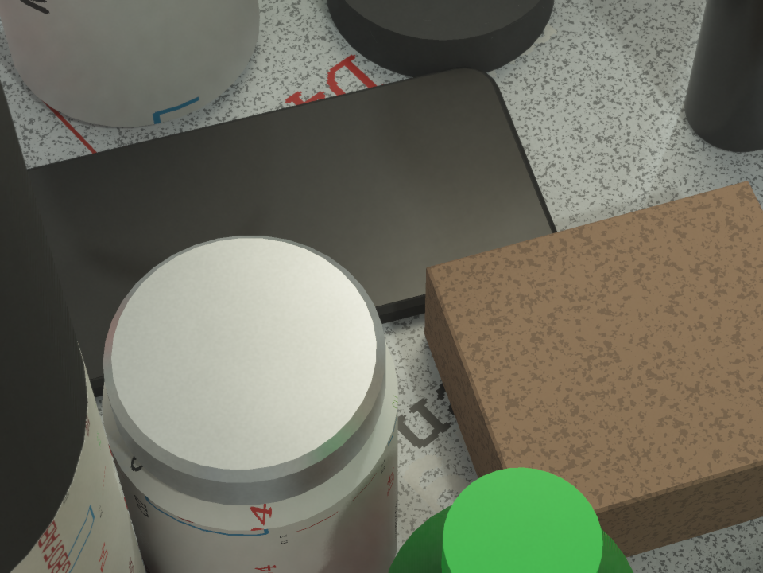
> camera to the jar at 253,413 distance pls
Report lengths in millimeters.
389
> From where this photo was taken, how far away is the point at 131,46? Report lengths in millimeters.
515
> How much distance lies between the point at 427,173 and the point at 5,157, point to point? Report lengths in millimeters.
279
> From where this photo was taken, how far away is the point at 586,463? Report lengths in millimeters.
455
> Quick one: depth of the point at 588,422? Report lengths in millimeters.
461
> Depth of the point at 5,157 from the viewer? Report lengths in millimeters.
263
